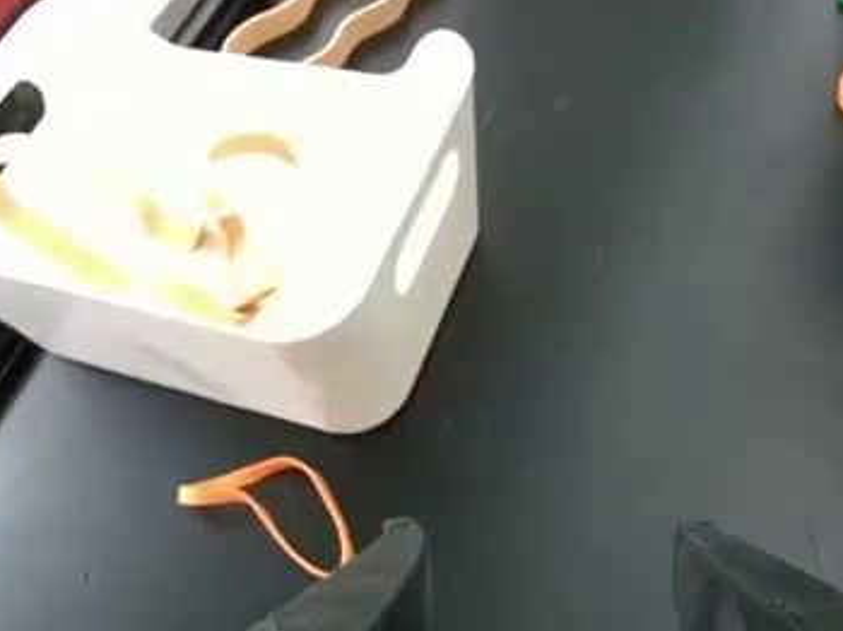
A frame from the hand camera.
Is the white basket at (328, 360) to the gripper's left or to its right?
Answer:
left
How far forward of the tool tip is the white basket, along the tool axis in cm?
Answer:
13.7 cm
